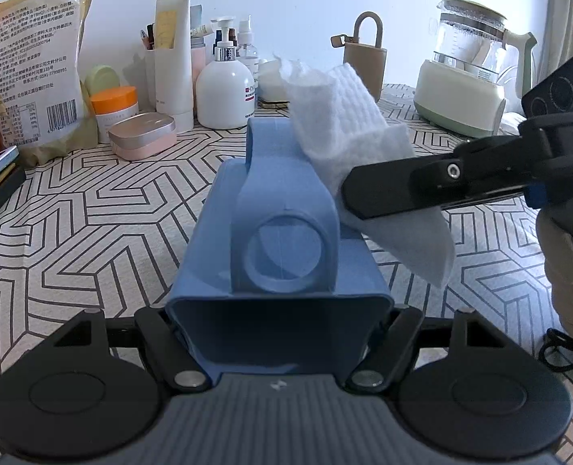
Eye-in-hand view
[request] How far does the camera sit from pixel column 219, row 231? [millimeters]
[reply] It's 96 mm away.
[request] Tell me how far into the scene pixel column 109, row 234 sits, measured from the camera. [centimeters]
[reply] 19.7 cm, roughly.
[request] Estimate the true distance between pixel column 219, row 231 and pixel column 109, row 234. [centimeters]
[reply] ~14.9 cm
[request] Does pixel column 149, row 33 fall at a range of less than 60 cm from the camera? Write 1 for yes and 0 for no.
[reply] 1
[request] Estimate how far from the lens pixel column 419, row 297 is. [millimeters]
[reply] Approximately 177 mm.
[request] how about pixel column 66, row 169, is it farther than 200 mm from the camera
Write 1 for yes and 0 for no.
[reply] 1
